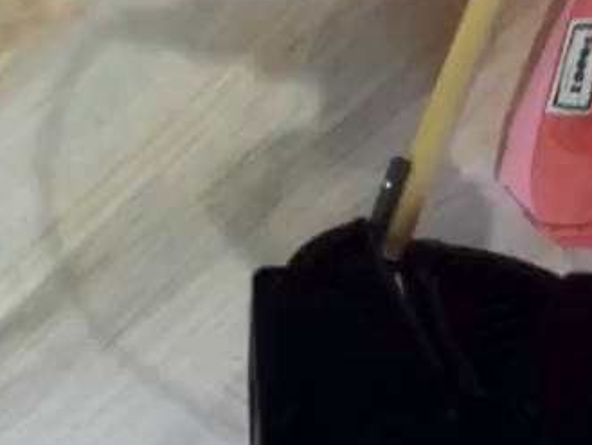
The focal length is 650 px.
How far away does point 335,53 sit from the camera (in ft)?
0.988

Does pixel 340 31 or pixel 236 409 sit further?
pixel 236 409

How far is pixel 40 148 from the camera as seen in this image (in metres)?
0.311

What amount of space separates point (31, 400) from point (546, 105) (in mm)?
284

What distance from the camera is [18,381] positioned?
0.332 metres

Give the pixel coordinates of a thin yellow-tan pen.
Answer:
(457, 67)

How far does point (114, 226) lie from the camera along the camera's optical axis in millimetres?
317

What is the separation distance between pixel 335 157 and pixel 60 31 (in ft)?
0.472

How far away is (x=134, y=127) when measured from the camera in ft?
1.012

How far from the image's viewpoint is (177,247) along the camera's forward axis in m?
0.319

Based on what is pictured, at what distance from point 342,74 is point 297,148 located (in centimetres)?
4.0

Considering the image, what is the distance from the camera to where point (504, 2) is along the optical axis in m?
0.300

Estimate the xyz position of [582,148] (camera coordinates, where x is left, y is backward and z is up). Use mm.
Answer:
(-106, -255, 28)

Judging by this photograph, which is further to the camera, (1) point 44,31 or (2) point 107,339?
(2) point 107,339

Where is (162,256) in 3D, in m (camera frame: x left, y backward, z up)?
(0.066, -0.320, -0.017)

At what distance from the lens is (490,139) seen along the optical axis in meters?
0.308

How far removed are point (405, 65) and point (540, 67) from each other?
0.185 ft
